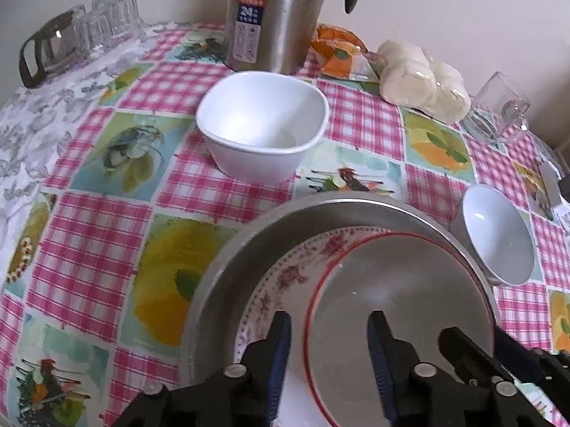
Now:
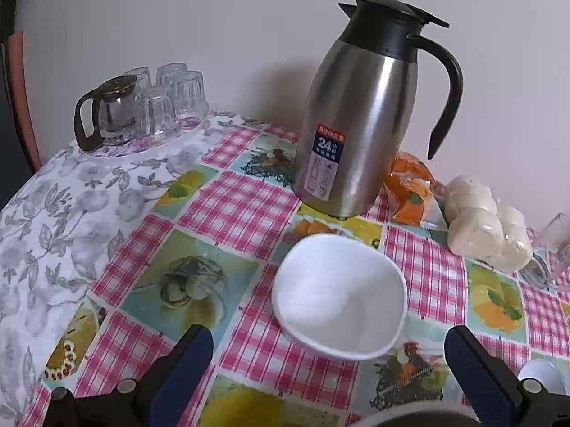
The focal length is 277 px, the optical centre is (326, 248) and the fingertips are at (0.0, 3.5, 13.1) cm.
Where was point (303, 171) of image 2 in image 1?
[231, 43]
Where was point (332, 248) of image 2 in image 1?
[253, 81]
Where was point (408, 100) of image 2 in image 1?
out of view
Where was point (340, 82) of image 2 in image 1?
out of view
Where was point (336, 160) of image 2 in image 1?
[258, 23]
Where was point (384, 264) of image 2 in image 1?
[303, 88]
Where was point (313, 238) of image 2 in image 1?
[235, 76]
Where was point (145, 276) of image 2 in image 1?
[90, 155]
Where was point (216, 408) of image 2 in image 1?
[155, 246]
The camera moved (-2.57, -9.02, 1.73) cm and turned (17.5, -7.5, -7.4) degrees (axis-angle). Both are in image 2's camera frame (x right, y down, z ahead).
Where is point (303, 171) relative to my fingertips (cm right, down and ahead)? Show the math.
Match in image 1: (231, 43)
Lens distortion: too large to triangulate
Depth ≈ 34.1 cm
Right of the camera ≈ -2.9 cm
Down from the camera ≈ -9.8 cm
From the fingertips = (right, down, depth) - fingertips = (-2.9, -9.8, 34.1) - (0.0, 3.5, 13.1) = (-2.9, -13.3, 21.0) cm
Would the fingertips close on that exact spot? no
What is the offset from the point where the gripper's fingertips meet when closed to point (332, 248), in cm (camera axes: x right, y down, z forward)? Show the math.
Match in image 1: (253, 81)
Lens distortion: too large to triangulate
Depth ≈ 25.6 cm
Right of the camera = (x - centre x) · depth / focal length = (332 - 326) · 25.6 / 277 = 0.6 cm
Down from the camera = (y - centre y) · depth / focal length = (248 - 248) · 25.6 / 277 = 0.0 cm
From the fingertips = (right, down, depth) - fingertips = (0.6, 0.0, 25.6) - (0.0, 3.5, 13.1) = (0.6, -3.5, 12.5) cm
Would the fingertips close on that exact spot? no
